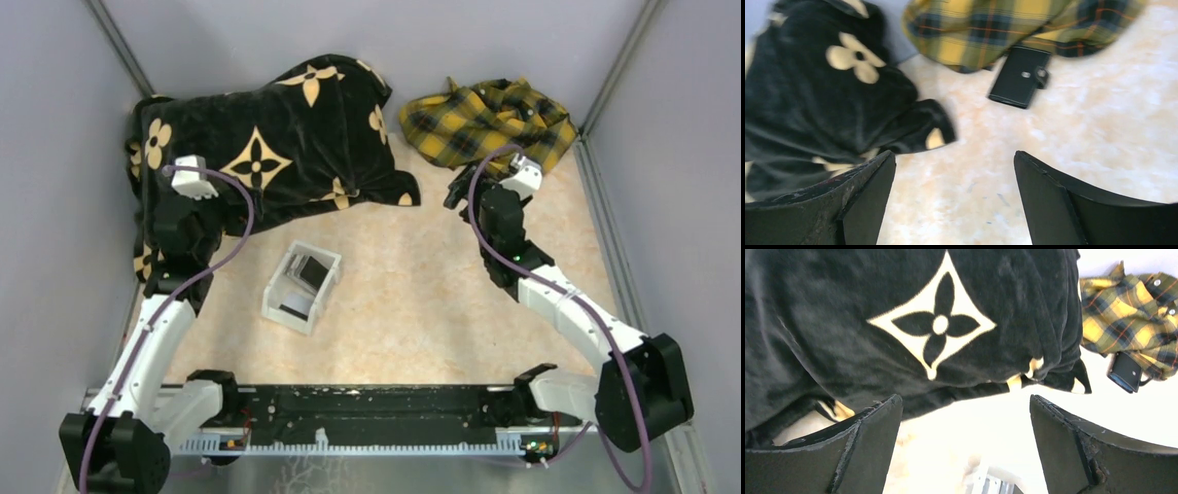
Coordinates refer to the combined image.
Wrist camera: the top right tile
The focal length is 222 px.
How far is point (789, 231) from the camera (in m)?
0.06
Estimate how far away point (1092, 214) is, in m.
0.06
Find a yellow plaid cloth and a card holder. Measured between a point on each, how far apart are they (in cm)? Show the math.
Yellow plaid cloth: at (1010, 26), depth ≈ 37.5 cm
Card holder: at (1020, 76), depth ≈ 36.4 cm
Gap across the image ≈ 9.0 cm
Depth gap = 37.5 - 36.4 = 1.1 cm
Total distance = √(gap across the image² + depth gap²) = √(9.0² + 1.1²) = 9.1 cm
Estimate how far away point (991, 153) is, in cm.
35.7
